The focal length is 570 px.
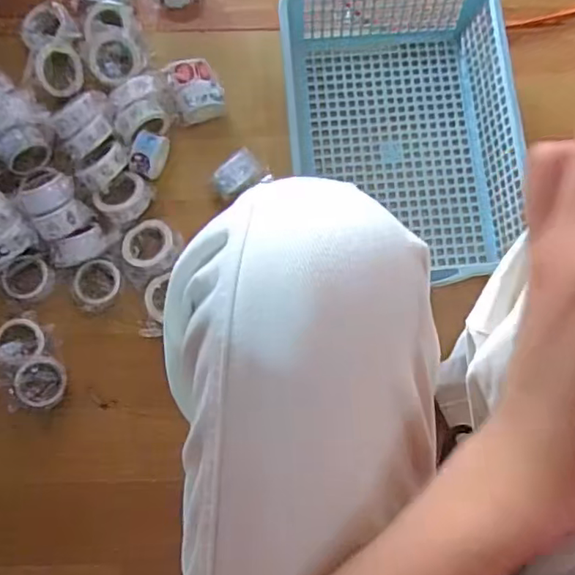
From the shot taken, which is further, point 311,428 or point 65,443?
point 65,443

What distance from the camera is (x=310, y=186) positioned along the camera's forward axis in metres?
0.276

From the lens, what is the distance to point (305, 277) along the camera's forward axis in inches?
8.92

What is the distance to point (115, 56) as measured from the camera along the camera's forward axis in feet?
2.258

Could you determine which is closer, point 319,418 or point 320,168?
point 319,418

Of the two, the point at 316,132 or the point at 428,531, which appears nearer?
the point at 428,531

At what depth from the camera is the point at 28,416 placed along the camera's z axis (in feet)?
2.029

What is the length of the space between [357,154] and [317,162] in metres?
0.051

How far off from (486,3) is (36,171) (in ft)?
1.836

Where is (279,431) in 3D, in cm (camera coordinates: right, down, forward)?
(-0.3, 5.9, 23.6)

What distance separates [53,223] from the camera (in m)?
0.616

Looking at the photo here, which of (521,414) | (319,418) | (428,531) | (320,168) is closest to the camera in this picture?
(521,414)

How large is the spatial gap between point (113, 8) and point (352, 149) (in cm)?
34.7

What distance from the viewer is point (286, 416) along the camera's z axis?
0.234 metres

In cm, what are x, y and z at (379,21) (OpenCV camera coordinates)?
(11.4, -32.9, 70.7)

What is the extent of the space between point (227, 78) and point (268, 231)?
21.27 inches

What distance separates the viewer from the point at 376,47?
73.1cm

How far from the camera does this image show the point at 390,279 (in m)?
0.239

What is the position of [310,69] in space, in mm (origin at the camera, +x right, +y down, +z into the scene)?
(29, -274, 717)

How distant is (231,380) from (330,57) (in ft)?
1.944

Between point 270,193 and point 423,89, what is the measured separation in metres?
0.528

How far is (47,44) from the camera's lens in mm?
688

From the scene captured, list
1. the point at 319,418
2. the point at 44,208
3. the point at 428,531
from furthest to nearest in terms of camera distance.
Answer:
the point at 44,208, the point at 319,418, the point at 428,531
